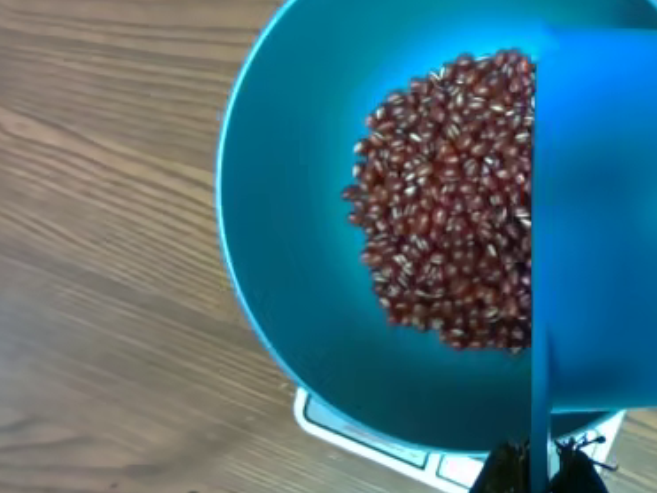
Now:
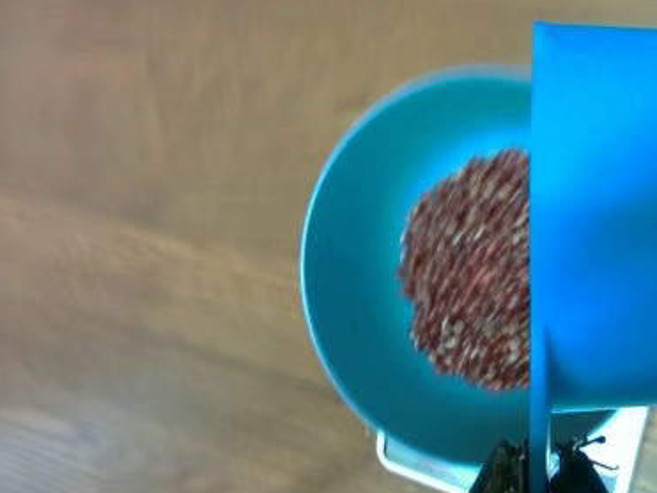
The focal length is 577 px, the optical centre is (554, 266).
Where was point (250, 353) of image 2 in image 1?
[130, 276]
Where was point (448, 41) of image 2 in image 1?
out of view
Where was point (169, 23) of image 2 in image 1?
out of view
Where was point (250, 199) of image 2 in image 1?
[142, 75]
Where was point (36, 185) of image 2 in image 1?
out of view
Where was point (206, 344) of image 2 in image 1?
[68, 259]
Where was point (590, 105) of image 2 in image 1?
moved
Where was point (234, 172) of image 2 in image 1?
[120, 37]
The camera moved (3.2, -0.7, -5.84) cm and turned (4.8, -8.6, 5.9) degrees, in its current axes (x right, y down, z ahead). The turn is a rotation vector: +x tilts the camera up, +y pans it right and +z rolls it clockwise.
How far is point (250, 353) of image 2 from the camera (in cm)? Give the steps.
Same point in image 1: (130, 276)
Lens distortion: small
Corrected for the turn = (130, 276) rotated by (-4.8, 8.6, -5.9) degrees = (254, 357)
Disparity in x = 254 − 250 = 4 px, too small to triangulate
Estimated depth ≈ 39.4 cm
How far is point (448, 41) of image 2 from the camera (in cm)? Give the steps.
Same point in image 1: out of view, so can't triangulate
Estimated depth ≈ 35.2 cm
